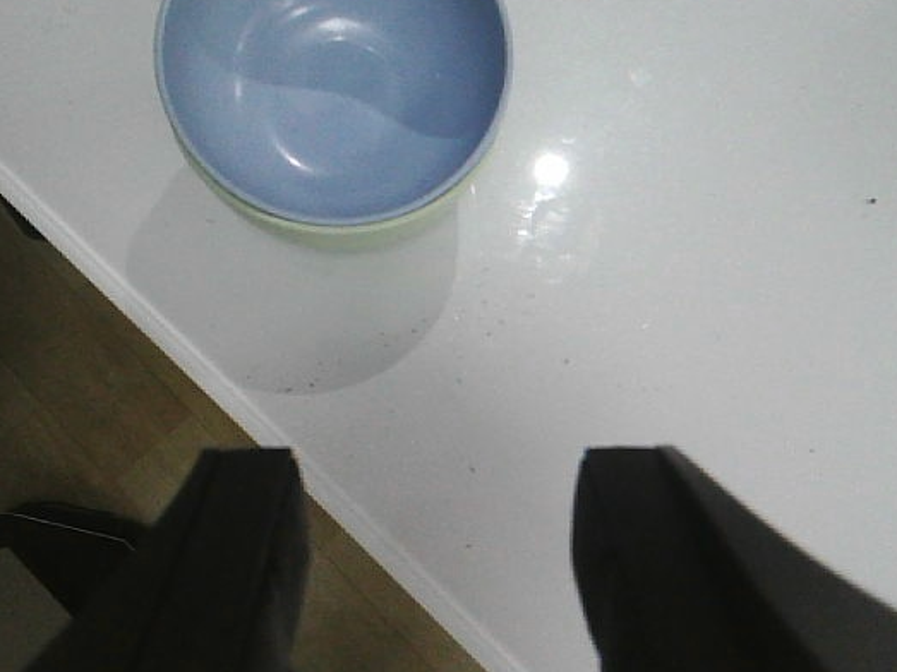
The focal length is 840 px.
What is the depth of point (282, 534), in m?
0.09
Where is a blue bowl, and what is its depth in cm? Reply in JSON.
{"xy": [331, 45], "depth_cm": 37.6}
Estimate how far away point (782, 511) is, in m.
0.34
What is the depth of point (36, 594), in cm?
81.2
